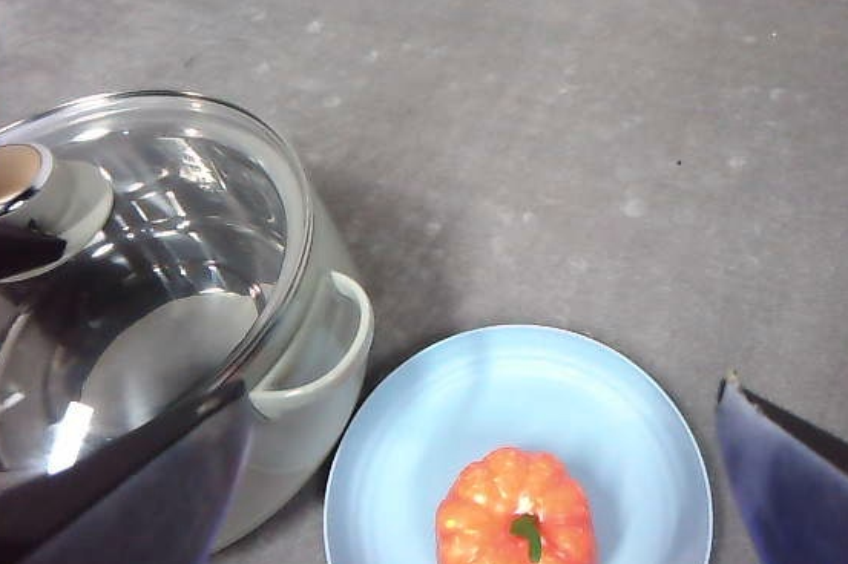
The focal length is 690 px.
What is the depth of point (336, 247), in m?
0.359
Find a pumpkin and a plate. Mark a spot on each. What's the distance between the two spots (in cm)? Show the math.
Pumpkin: pixel (517, 520), depth ≈ 31.7 cm
Plate: pixel (443, 422), depth ≈ 41.0 cm
Difference in the image plane ≈ 4.6 cm
Depth difference = 41.0 - 31.7 = 9.3 cm
Straight-line distance = sqrt(difference in the image plane^2 + depth difference^2) = sqrt(4.6^2 + 9.3^2) = 10.4 cm
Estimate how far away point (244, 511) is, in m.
0.345
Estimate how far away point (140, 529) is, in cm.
9.3
